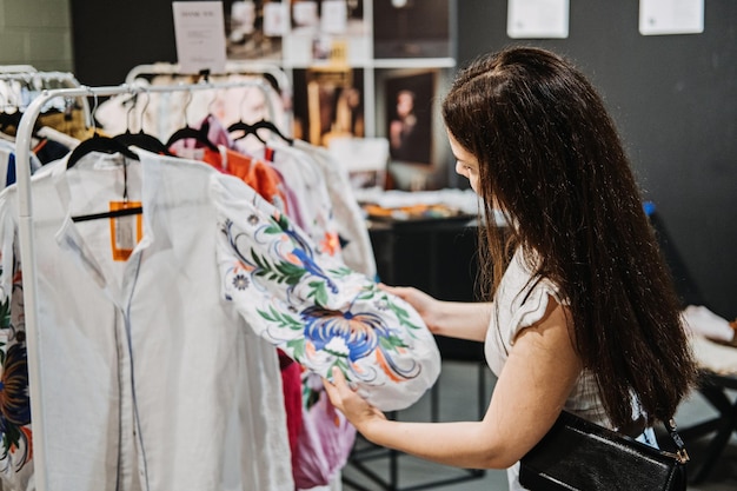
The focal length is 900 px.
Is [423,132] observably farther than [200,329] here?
Yes

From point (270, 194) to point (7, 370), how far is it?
732 millimetres

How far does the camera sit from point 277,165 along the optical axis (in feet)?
8.02

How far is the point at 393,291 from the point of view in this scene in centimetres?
198

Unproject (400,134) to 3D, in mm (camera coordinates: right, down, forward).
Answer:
(172, -589, 4812)

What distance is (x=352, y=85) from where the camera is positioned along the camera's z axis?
4805mm

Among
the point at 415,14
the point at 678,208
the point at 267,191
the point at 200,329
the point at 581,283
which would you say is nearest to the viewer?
the point at 581,283

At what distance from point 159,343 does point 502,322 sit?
673 millimetres

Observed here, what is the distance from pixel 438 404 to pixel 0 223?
9.99ft

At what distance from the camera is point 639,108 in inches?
148

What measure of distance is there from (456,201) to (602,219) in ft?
9.40

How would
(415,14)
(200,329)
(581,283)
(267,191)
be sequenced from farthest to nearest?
1. (415,14)
2. (267,191)
3. (200,329)
4. (581,283)

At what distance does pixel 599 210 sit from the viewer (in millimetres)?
1433

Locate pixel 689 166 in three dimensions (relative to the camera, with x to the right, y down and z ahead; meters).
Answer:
(1.28, -0.31, 3.61)

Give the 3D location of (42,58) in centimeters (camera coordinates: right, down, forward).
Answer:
(-96, -55, 267)

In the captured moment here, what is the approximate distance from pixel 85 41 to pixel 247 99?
4.68ft

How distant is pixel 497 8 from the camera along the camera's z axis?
175 inches

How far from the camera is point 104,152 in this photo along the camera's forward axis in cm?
180

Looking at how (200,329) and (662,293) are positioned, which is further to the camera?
(200,329)

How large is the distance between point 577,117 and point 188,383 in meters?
0.91

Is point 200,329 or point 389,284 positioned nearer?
point 200,329

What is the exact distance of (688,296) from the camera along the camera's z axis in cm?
366

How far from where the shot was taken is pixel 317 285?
5.77 feet
